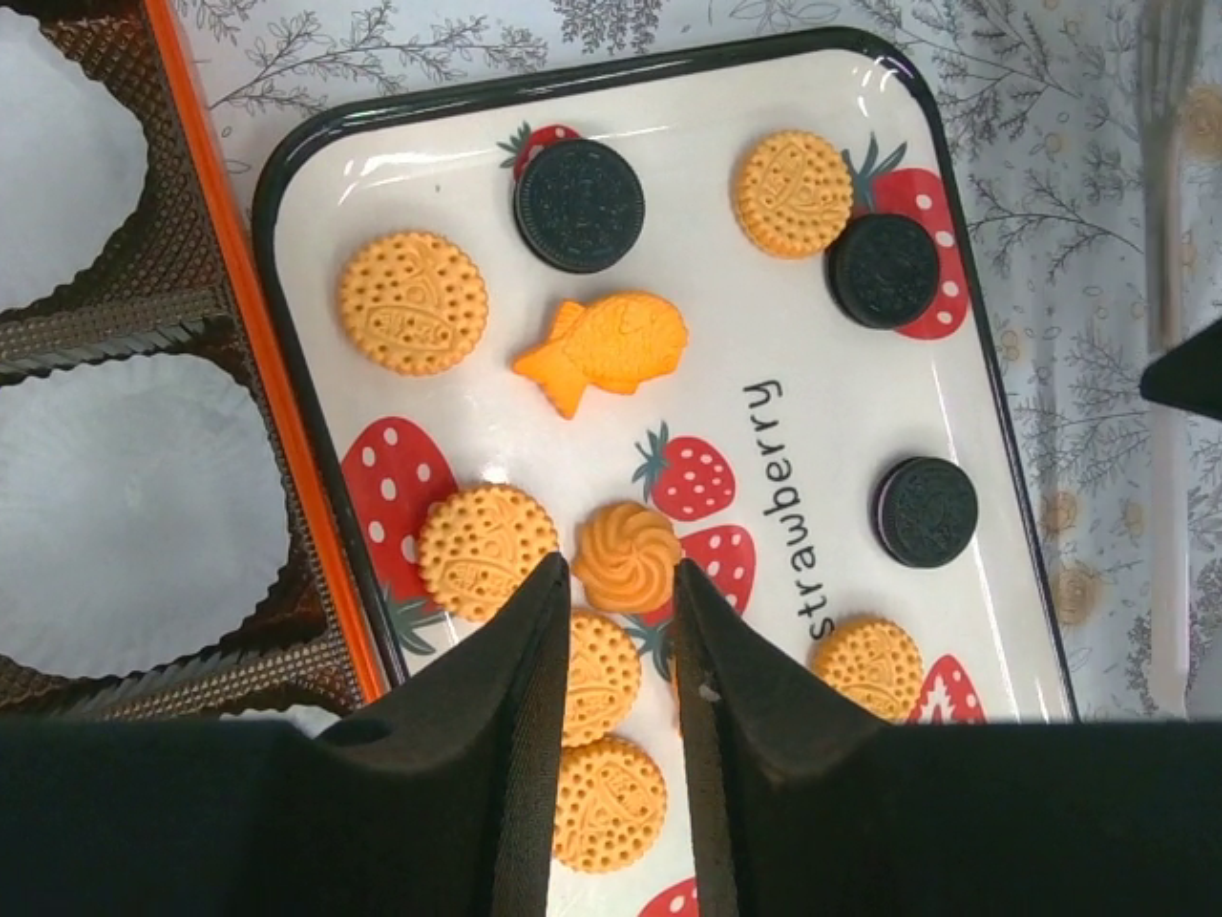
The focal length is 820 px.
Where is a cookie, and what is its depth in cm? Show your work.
Pixel: (413, 302)
Edges: (337, 303), (487, 303)
Size in pixels = 487 − 337 = 150 px
Physical size ≈ 4.9 cm
Depth = focal length × physical size / size in pixels = 820 × 4.9 / 150 = 26.8 cm
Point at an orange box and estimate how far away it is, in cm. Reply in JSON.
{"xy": [231, 287], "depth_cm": 22.0}
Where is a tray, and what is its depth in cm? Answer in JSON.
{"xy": [398, 190], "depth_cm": 27.9}
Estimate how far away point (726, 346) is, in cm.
31.8
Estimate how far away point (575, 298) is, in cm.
29.9
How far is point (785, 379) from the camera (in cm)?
32.6
